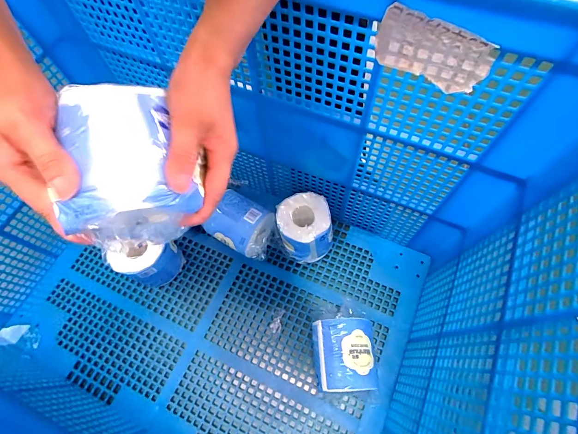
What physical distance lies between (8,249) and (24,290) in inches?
4.32

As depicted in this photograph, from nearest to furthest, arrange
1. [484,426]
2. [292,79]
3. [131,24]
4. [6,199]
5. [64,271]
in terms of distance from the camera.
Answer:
[484,426] < [292,79] < [131,24] < [6,199] < [64,271]

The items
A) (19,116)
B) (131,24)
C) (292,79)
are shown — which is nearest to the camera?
(19,116)

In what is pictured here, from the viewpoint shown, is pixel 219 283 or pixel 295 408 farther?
pixel 219 283

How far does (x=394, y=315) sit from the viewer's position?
24.51 inches

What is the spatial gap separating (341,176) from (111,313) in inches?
21.25

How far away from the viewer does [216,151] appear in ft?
0.86

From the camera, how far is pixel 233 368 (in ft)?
1.96

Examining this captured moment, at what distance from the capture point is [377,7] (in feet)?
0.96

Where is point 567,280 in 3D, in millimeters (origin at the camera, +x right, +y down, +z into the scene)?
(226, 52, 256)

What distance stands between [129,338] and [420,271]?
603 millimetres

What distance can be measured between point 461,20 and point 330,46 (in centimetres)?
12.8

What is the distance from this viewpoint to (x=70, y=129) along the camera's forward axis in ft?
0.74

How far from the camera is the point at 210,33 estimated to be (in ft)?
0.80

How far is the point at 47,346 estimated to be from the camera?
24.40 inches

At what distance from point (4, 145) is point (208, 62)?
0.15 m

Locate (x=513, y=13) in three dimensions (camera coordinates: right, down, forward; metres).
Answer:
(0.180, -0.163, 0.252)

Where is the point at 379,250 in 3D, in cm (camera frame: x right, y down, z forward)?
(19.5, 7.3, 68.0)

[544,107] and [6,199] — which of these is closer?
[544,107]

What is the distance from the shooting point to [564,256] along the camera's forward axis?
27.0cm

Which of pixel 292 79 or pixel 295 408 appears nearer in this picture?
pixel 292 79

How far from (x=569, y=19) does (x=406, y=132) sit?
0.592 ft

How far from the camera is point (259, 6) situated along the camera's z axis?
10.07 inches
